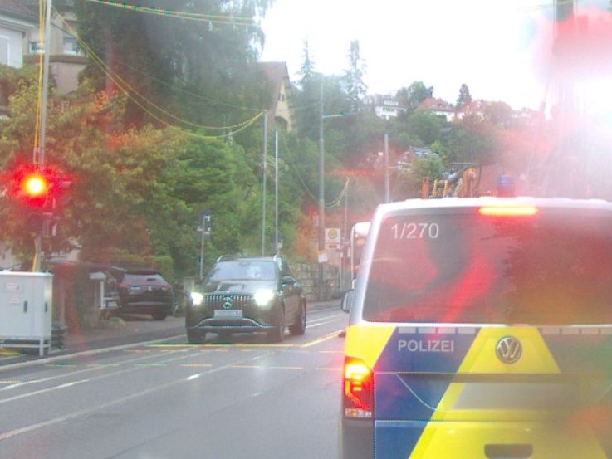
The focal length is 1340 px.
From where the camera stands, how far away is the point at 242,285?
28666mm

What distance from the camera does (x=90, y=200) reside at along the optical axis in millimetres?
29358

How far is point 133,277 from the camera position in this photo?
121ft

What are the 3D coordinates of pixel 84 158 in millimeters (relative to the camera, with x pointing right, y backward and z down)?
(-4658, -29384, -1421)

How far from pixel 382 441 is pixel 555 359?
38.8 inches

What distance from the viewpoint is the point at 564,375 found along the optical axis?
6.88 m

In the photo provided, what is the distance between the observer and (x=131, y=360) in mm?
22755

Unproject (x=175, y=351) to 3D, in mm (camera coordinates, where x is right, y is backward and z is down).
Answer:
(-2384, -25230, 2163)

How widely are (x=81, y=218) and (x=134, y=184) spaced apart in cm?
226

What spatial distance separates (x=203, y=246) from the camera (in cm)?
4097

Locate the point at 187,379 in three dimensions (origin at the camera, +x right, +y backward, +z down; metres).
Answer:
(-1.63, -18.96, 2.00)

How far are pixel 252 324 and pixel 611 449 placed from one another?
21634 mm

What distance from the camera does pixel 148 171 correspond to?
107ft

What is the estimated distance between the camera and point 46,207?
24.3 m

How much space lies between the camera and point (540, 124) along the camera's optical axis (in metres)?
56.9
